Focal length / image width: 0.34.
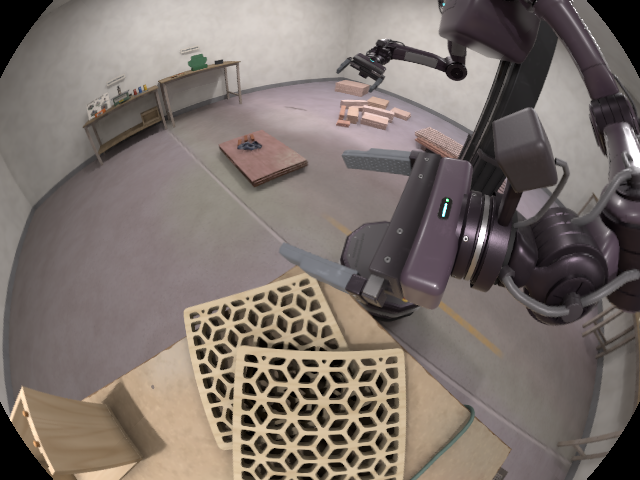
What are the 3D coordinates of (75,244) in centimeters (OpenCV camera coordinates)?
(-239.5, 4.4, 112.6)

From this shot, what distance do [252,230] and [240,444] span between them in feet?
4.26

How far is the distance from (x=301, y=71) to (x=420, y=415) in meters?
5.65

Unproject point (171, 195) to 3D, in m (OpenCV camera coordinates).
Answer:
(-1.304, -0.391, 1.561)

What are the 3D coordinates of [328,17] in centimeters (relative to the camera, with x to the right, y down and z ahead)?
(19.8, -517.7, 310.9)

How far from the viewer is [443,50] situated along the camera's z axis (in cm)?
261.3

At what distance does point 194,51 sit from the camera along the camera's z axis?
2.24 m

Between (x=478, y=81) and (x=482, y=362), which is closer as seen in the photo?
(x=482, y=362)

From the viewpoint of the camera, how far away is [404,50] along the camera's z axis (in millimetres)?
548

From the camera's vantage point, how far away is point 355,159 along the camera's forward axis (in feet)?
0.70

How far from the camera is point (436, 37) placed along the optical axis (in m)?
2.50

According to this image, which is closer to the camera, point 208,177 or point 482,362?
point 482,362

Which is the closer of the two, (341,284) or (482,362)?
(341,284)

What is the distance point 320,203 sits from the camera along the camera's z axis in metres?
1.59

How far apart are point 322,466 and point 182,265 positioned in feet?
4.36

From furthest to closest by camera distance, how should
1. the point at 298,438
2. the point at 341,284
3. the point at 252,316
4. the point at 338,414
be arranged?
1. the point at 252,316
2. the point at 338,414
3. the point at 298,438
4. the point at 341,284

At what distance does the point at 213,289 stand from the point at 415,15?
18.868 ft

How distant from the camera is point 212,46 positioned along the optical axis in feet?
7.79

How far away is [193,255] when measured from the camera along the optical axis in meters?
1.23

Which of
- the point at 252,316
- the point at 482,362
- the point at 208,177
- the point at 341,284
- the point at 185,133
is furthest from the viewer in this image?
the point at 185,133

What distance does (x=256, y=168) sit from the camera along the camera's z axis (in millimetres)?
1676

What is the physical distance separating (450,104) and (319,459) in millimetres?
5161

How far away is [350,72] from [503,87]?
5.91m
